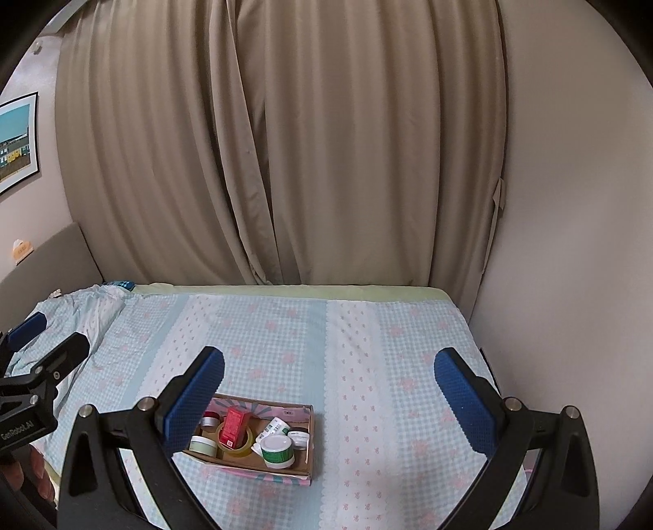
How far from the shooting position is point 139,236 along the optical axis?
0.882 meters

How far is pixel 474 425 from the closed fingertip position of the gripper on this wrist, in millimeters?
83

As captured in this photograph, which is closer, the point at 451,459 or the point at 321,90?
the point at 451,459

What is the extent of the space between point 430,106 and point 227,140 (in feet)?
2.184

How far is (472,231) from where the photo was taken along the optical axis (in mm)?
851

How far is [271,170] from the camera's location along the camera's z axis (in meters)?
0.802

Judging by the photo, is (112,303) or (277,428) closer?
(277,428)

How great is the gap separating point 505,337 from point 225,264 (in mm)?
1161

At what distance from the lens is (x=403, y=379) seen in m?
0.621

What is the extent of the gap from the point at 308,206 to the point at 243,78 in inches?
20.61

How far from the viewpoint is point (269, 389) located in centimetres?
61.4

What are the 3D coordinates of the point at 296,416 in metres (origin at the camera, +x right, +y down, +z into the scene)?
(-0.067, 0.324, 0.515)

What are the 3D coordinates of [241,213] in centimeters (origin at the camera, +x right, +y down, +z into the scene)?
(-30.4, -23.2, 85.1)

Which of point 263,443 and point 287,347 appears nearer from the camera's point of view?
point 263,443

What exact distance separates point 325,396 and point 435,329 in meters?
0.421

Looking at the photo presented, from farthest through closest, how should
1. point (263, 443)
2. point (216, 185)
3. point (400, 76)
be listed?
1. point (216, 185)
2. point (400, 76)
3. point (263, 443)

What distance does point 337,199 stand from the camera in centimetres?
83.0

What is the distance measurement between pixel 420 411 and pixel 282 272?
782 mm

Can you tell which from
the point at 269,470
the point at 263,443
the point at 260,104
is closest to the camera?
the point at 269,470

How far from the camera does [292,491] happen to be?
0.385 metres

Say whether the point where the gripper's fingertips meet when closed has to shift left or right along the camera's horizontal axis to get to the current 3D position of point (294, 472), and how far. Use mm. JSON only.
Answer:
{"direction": "left", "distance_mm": 61}

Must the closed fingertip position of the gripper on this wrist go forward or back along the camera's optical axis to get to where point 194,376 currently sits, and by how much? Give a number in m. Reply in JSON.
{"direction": "back", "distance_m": 0.047}

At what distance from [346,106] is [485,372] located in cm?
91.9

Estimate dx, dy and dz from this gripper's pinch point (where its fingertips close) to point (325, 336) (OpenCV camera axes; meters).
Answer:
(0.000, 0.146, 0.638)

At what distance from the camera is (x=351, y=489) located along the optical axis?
386mm

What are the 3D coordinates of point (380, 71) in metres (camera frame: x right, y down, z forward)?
(0.166, -0.625, 0.552)

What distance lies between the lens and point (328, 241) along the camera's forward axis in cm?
91.9
